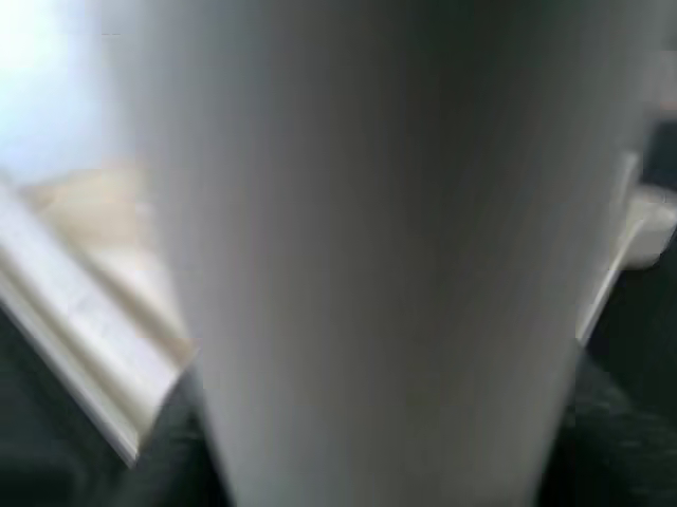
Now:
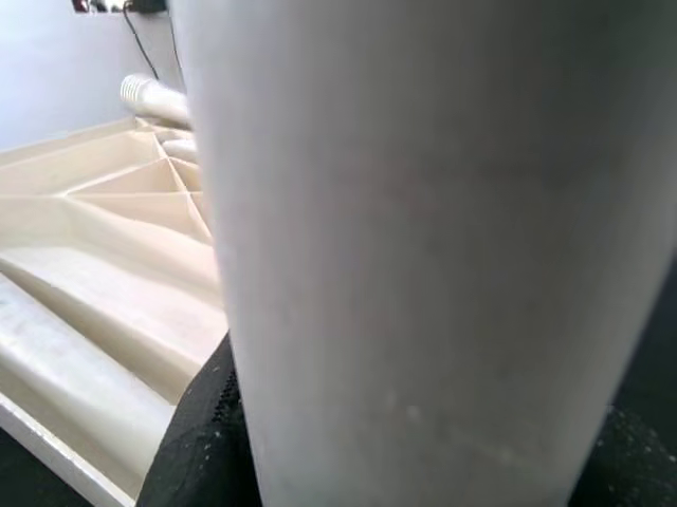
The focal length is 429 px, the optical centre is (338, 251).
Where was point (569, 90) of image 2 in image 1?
out of view
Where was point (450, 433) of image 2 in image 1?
out of view
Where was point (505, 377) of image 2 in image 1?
out of view
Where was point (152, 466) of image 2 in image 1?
on the gripper
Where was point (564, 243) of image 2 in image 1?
out of view
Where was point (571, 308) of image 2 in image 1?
out of view
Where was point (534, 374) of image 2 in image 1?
out of view
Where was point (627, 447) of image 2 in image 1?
on the gripper
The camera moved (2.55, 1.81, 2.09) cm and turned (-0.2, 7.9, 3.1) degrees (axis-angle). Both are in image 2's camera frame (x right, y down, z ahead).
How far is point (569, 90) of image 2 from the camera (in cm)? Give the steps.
In image 1: out of view, so can't triangulate
Depth by eye ~ 4.0 cm
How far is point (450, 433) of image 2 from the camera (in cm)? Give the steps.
In image 1: out of view, so can't triangulate
Depth by eye ~ 5.6 cm
